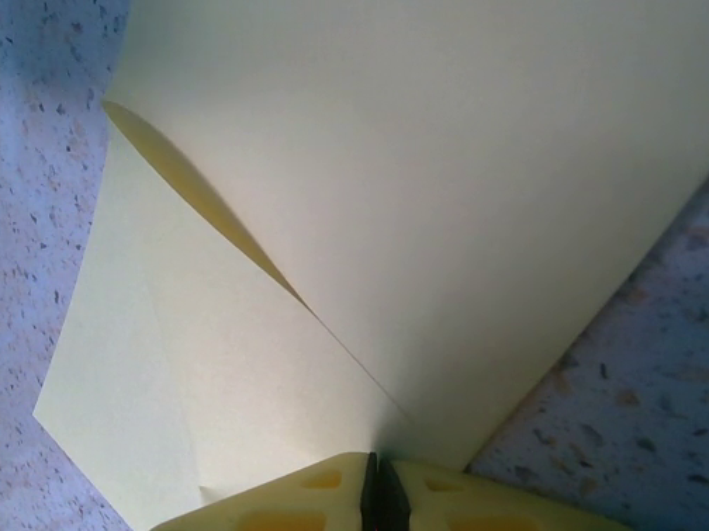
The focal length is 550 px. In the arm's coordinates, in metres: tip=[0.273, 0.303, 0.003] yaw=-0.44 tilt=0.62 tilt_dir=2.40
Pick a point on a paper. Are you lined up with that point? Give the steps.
Paper: pixel (452, 129)
Where the gripper would land if lowered vertically: (385, 479)
Offset right in the picture ≈ 0.012 m
Offset up in the picture ≈ 0.057 m
Picture right, in the arm's axes = (cos(yaw), sin(yaw)) = (cos(-0.44), sin(-0.44)) = (0.905, -0.426)
Picture up, in the arm's axes = (-sin(yaw), cos(yaw)) = (0.426, 0.905)
Move = offset right · picture right + offset up · picture up = 0.012 · (0.905, -0.426) + 0.057 · (0.426, 0.905) = (0.035, 0.046) m
New position = tip + move = (0.273, 0.303) + (0.035, 0.046) = (0.308, 0.349) m
Distance to move = √(0.035² + 0.046²) = 0.058 m
Lined up (within 0.02 m)? 0.058 ≥ 0.02, so no
